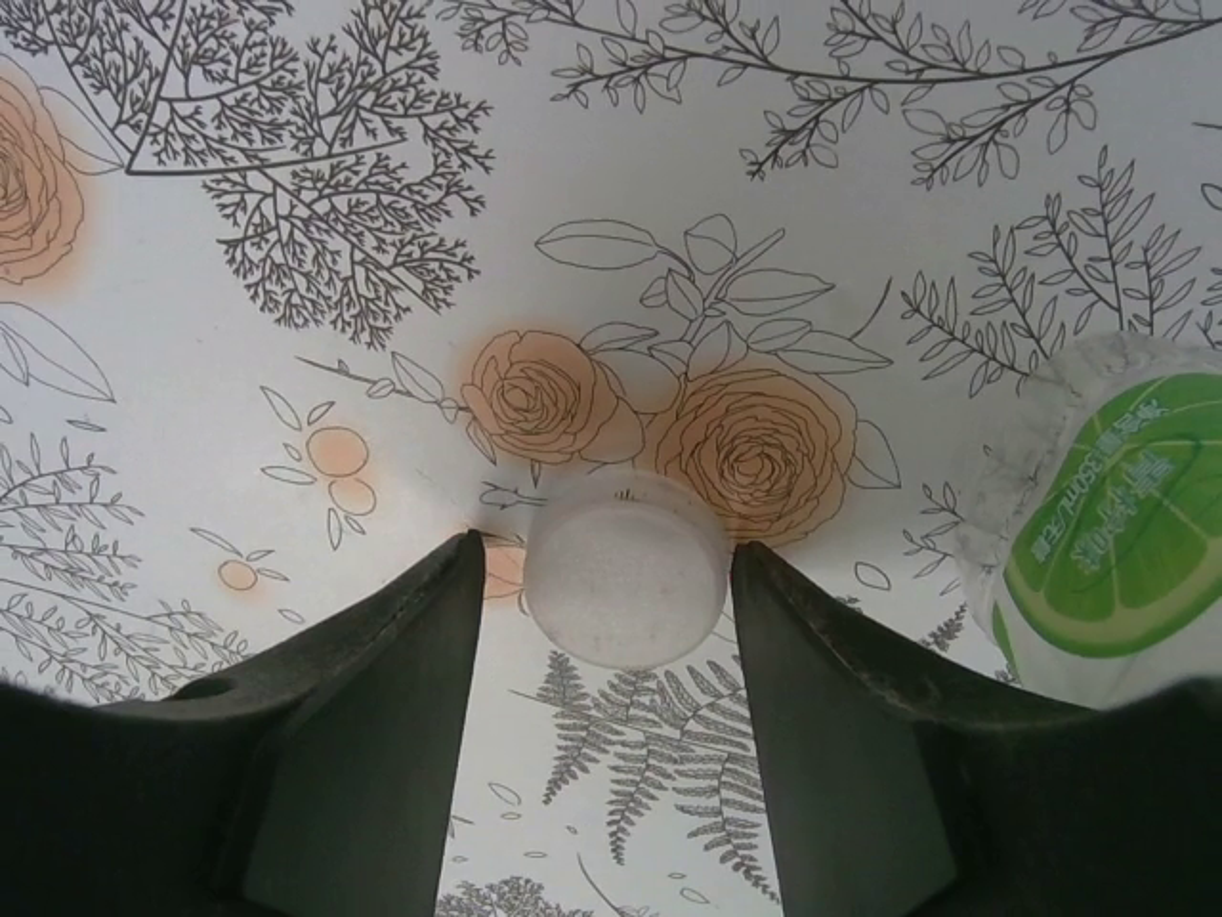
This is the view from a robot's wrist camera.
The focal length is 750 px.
> Depth of the whitish round cap from the viewer in meters? Round it.
Approximately 0.14 metres.
> Next, the distance between the whitish round cap @ (629, 570) and the green lime label @ (1098, 545). Answer in meters. Round it.
Approximately 0.07 metres.
> At what distance from the camera does the green lime label appear in meters? Round it.
Approximately 0.10 metres.
